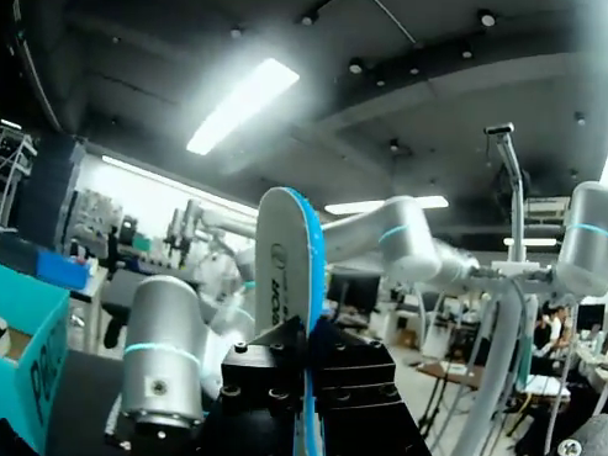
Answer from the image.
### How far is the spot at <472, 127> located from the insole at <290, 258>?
3.16 m

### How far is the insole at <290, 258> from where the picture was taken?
0.12 m

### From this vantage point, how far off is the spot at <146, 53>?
1.99 m

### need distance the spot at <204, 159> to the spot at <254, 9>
3.28 m

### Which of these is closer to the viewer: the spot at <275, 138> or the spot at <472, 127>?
the spot at <472, 127>

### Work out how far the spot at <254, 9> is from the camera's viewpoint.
1.53 m

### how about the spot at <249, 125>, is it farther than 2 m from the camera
yes

